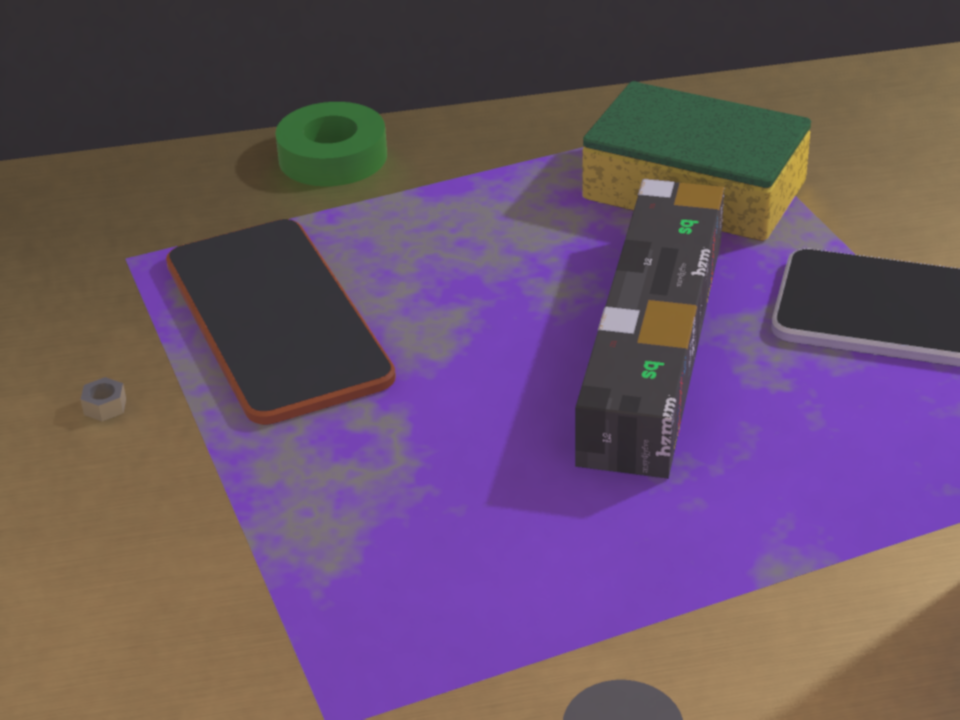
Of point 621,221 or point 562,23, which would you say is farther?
point 562,23

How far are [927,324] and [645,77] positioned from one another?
19.73 inches

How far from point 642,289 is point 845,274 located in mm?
124

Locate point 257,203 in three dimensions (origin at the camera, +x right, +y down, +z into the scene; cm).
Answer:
(-12.7, -9.0, 100.5)

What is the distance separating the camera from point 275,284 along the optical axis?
0.93 m

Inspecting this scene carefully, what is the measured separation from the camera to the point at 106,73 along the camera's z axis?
124.7 centimetres

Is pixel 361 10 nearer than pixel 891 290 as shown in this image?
No

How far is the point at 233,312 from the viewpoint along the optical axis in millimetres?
909

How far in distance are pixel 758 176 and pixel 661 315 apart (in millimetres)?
132

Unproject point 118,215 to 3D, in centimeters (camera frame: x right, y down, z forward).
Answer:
(-20.6, -8.2, 100.0)

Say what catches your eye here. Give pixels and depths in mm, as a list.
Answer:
- box (650,331): 837 mm
- sponge (698,153): 955 mm

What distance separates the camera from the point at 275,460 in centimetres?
82.9

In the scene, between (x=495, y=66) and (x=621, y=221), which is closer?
(x=621, y=221)

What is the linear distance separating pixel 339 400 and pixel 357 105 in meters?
0.26

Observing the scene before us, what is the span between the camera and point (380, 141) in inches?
40.24

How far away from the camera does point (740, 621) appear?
0.74 m

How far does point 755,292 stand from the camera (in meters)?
0.92

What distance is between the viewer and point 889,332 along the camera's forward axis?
877 millimetres
